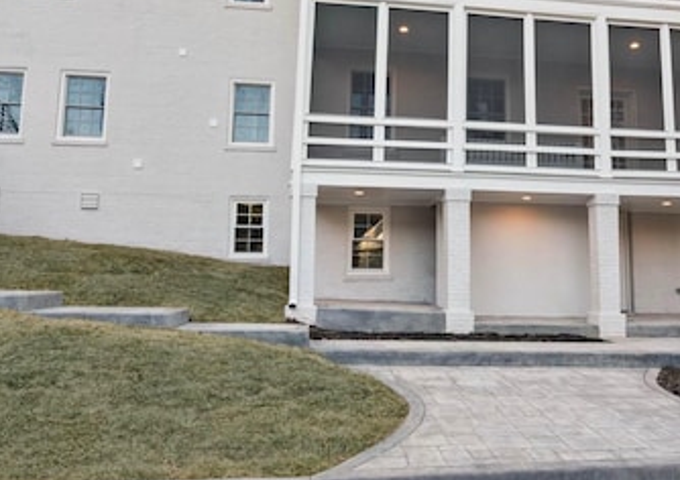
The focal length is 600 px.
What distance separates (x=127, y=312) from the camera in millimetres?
7924

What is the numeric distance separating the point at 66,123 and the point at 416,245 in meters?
7.41

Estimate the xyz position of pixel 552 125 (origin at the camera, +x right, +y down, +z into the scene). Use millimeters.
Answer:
(4026, -2169, 10664)

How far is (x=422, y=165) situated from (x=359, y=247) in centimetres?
246

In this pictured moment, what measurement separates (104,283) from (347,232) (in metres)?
4.22

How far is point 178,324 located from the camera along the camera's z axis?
8.02m

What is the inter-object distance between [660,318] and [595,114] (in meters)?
4.01

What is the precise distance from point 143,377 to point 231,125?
8134mm

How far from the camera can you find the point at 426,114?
38.9 feet

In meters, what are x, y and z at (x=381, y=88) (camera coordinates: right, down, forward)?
(0.71, -2.49, 9.48)

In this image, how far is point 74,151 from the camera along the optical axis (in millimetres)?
12363

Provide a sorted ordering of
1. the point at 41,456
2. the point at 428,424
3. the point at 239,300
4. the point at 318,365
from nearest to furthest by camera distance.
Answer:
1. the point at 41,456
2. the point at 428,424
3. the point at 318,365
4. the point at 239,300

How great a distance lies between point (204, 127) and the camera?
41.1 ft

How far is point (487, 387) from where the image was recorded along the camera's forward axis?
6.23 m

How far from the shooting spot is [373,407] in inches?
202

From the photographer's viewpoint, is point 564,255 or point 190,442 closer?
point 190,442

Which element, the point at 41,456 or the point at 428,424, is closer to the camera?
the point at 41,456

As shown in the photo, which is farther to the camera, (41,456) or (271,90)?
(271,90)

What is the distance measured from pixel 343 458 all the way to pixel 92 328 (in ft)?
10.7

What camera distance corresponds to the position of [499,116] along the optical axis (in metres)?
11.9

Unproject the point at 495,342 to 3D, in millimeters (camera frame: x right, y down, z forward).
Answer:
(2261, 1447, 8497)

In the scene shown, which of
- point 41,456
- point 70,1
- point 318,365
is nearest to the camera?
point 41,456

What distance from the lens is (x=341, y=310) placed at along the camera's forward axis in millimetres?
9434
